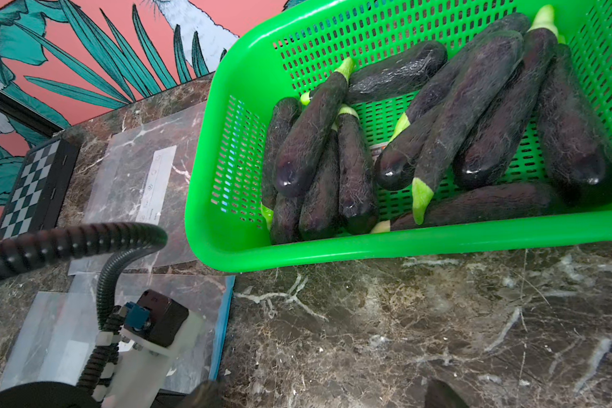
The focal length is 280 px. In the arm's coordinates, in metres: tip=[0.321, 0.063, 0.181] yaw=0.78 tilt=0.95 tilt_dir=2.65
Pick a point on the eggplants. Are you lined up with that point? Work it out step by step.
Eggplants: at (472, 106)
Going straight down, the gripper lands at: (395, 379)
Error right in the picture ≈ 0.091 m
Error up in the picture ≈ 0.191 m
Picture right, in the arm's axes = (cos(yaw), sin(yaw)) = (cos(0.78), sin(0.78)) = (0.711, 0.703)
Picture up, in the arm's axes = (-sin(yaw), cos(yaw)) = (-0.703, 0.711)
Move = error right * picture right + error up * picture up = 0.091 * (0.711, 0.703) + 0.191 * (-0.703, 0.711) = (-0.070, 0.200) m
New position = tip + move = (0.321, 0.063) + (-0.070, 0.200) = (0.251, 0.263) m
Distance to move = sqrt((-0.070)^2 + 0.200^2) = 0.212 m
Lined up (within 0.02 m)? 0.212 >= 0.02, so no
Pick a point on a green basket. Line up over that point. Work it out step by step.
Green basket: at (398, 248)
Going straight down, the gripper lands at: (395, 379)
Error right in the picture ≈ 0.024 m
Error up in the picture ≈ 0.073 m
Picture right, in the arm's axes = (cos(yaw), sin(yaw)) = (cos(0.78), sin(0.78)) = (0.711, 0.703)
Picture up, in the arm's axes = (-sin(yaw), cos(yaw)) = (-0.703, 0.711)
Move = error right * picture right + error up * picture up = 0.024 * (0.711, 0.703) + 0.073 * (-0.703, 0.711) = (-0.034, 0.069) m
New position = tip + move = (0.321, 0.063) + (-0.034, 0.069) = (0.287, 0.132) m
Distance to move = sqrt((-0.034)^2 + 0.069^2) = 0.077 m
Lined up to begin with (within 0.02 m)? 0.077 >= 0.02, so no
